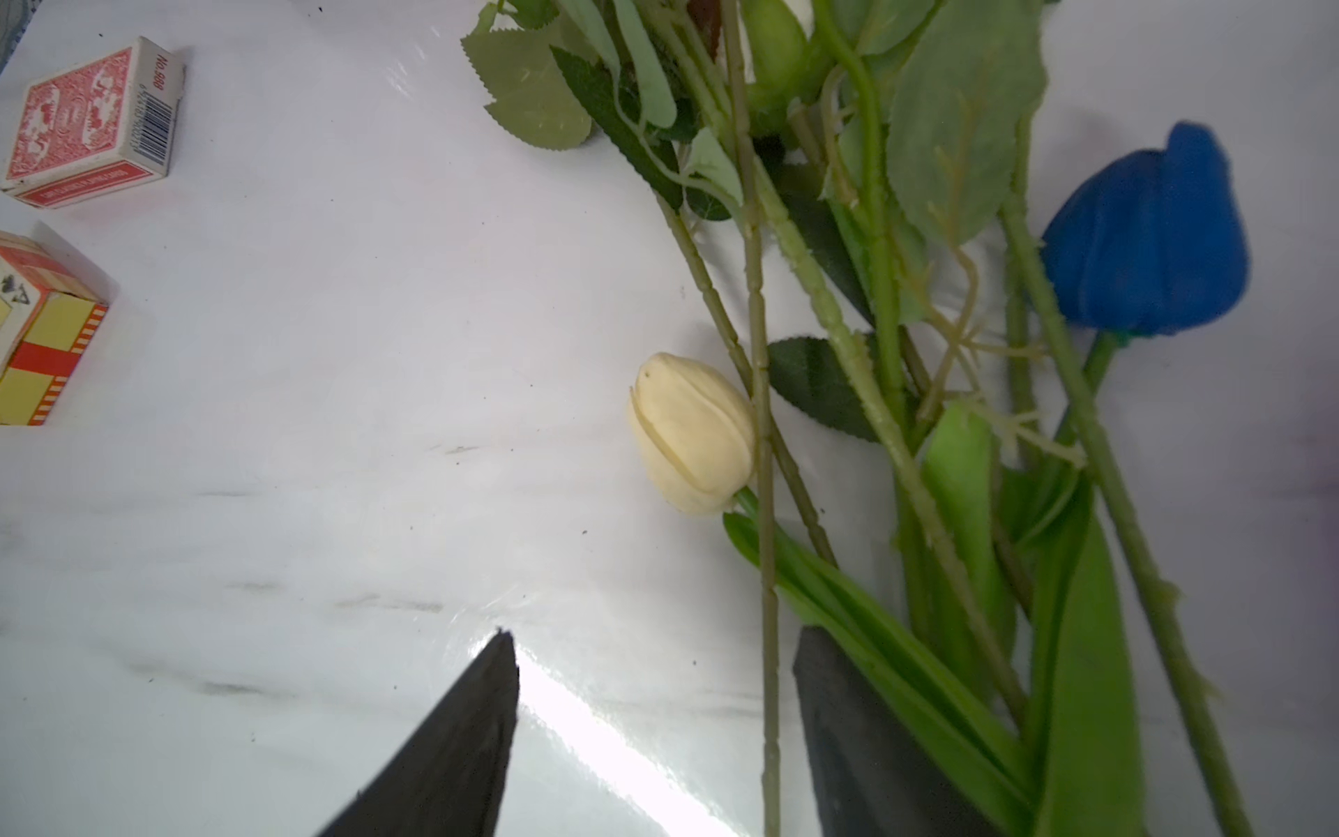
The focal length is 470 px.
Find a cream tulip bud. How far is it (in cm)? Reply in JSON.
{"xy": [690, 416], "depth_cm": 12.0}
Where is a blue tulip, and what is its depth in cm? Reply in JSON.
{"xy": [1146, 259], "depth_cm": 10.1}
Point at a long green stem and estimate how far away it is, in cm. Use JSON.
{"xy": [1188, 687], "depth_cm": 10.2}
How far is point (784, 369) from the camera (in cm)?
14.2
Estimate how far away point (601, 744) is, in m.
0.142
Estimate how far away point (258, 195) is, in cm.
22.4
